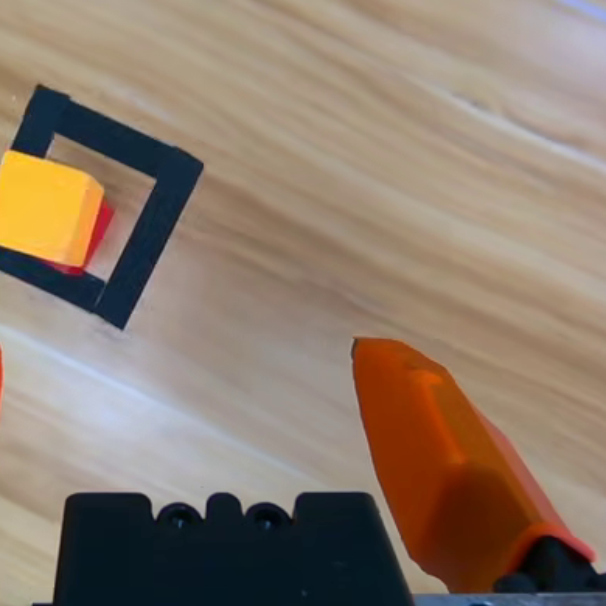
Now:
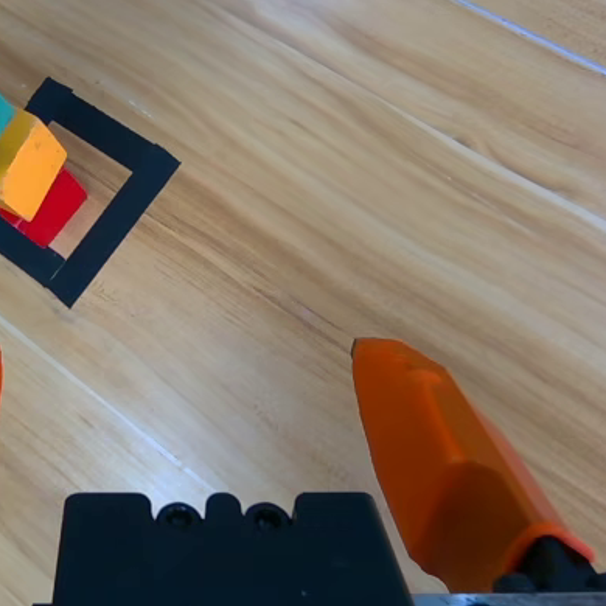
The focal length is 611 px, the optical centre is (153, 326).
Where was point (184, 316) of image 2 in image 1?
[238, 319]
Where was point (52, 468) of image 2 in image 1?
[139, 483]
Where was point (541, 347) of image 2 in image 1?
[565, 293]
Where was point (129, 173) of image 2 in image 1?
[153, 181]
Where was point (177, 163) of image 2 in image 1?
[201, 165]
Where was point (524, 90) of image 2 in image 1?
[531, 44]
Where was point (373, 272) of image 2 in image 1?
[411, 248]
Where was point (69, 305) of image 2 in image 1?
[121, 327]
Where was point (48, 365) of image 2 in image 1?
[113, 389]
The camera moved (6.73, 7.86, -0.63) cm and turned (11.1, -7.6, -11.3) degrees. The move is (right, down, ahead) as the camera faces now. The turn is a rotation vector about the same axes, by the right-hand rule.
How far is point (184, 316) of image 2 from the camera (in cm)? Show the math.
In image 1: (238, 319)
Lens distortion: small
Corrected for the turn = (238, 319) rotated by (-11.1, 7.6, 11.3) degrees = (313, 466)
Disparity in y = 466 - 316 = 150 px
Pixels from centre = 466 - 326 = 140 px
Depth = (focal length * move down - pixels from centre * move ahead) / disparity = (611 * 7.86 - 140 * (-0.63)) / 150 = (4802.46 - (-88.2)) / 150 = 4890.66 / 150 = 32.6 cm
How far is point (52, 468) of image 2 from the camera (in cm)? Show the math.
In image 1: (139, 483)
Lens distortion: small
Corrected for the turn = (139, 483) rotated by (-11.1, 7.6, 11.3) degrees = (177, 619)
Disparity in y = 619 - 468 = 151 px
Pixels from centre = 619 - 326 = 293 px
Depth = (focal length * move down - pixels from centre * move ahead) / disparity = (611 * 7.86 - 293 * (-0.63)) / 151 = (4802.46 - (-184.59)) / 151 = 4987.05 / 151 = 33.0 cm
